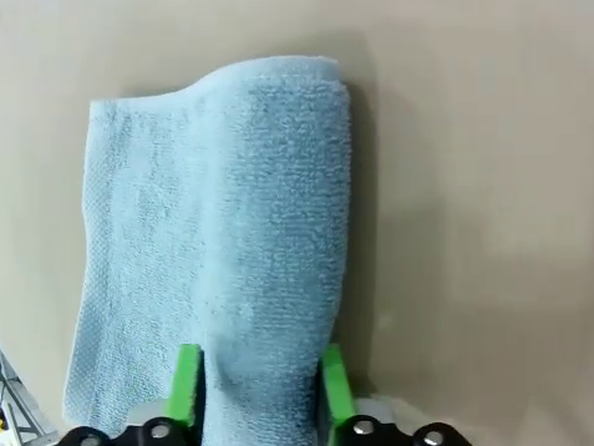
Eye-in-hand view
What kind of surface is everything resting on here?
It is a plain, smooth beige surface.

Which is nearest the camera out of the pale blue-grey towel at pixel (222, 222) and pixel (135, 76)? Tell me briefly.
Looks like the pale blue-grey towel at pixel (222, 222).

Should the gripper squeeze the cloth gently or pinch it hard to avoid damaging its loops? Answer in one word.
Gently

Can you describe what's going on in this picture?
A light blue terry towel, partly folded or rolled over, lies on a plain beige surface. A gripper with bright green and black fingers reaches in from the bottom edge, with one finger on each side of the thicker part of the towel. Some metal framework is visible in the lower left corner.

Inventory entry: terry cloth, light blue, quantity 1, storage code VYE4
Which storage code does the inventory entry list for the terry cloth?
The storage code listed for the terry cloth is VYE4.

